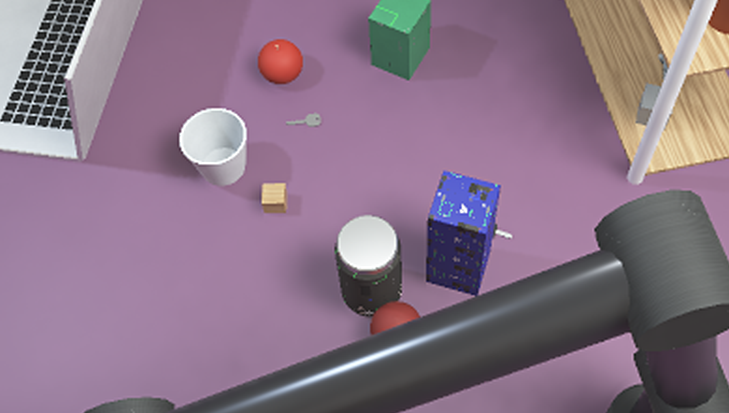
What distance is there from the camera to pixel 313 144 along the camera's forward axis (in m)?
1.40

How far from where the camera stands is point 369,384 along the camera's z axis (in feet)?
2.43

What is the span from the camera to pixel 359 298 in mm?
1219

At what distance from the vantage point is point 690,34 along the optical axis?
1.05m

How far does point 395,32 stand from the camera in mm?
1358

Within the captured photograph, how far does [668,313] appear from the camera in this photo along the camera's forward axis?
65.2 centimetres

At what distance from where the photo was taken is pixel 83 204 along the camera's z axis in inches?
54.08

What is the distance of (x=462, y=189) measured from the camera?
1.14 metres
